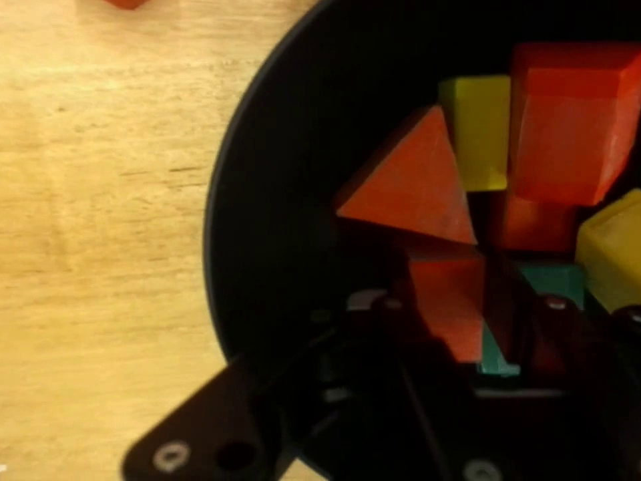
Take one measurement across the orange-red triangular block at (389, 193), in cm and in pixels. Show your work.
Real size ≈ 4.0 cm
Edges: (336, 209), (458, 174)
Size in pixels = sqrt((458 - 336)^2 + (209 - 174)^2) = 127 px
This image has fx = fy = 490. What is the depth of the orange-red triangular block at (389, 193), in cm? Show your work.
Depth = focal length * real size / size in pixels = 490 * 4.0 / 127 = 15.4 cm
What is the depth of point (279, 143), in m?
0.146
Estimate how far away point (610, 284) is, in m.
0.154
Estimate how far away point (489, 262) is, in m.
0.160
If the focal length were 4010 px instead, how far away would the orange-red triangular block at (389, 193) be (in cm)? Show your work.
Depth = focal length * real size / size in pixels = 4010 * 4.0 / 127 = 126.3 cm
